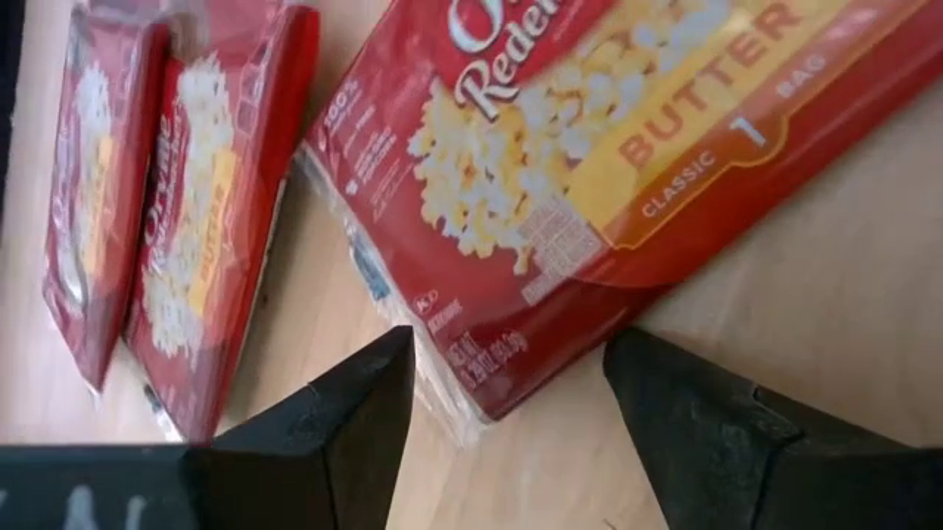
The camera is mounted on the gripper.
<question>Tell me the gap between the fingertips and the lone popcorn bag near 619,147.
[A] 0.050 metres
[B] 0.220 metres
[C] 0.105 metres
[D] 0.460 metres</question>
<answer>[A]</answer>
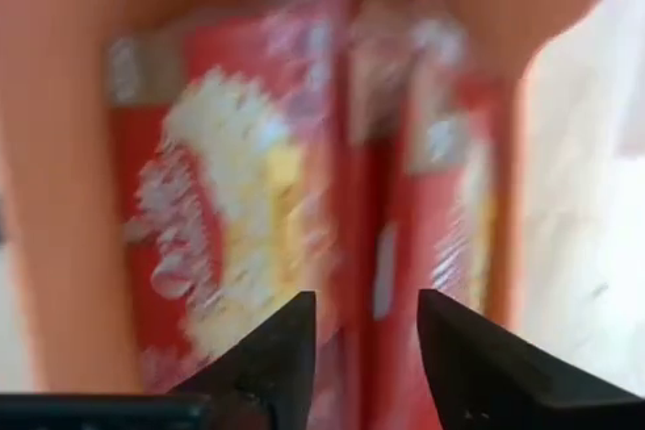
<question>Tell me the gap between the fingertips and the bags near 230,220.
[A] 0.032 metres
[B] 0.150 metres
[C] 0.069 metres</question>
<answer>[C]</answer>
